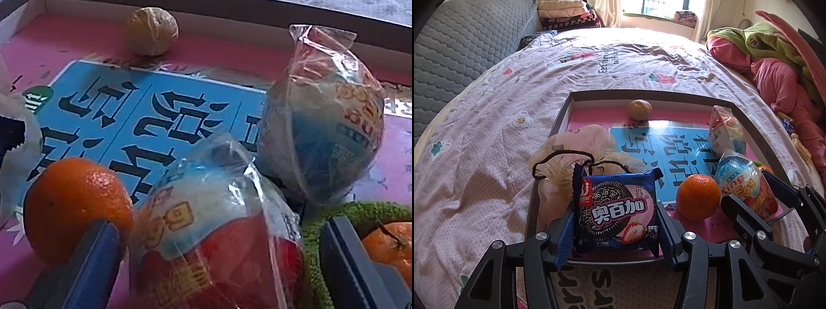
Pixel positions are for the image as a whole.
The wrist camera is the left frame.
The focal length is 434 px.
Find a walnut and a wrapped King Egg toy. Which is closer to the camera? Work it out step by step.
Walnut: pixel (152, 29), depth ≈ 24.4 cm
Wrapped King Egg toy: pixel (220, 257), depth ≈ 10.0 cm
Depths: 10.0 < 24.4
Closer: wrapped King Egg toy
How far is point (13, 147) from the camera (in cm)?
15.6
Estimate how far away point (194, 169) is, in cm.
12.2
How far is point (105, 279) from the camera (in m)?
0.098
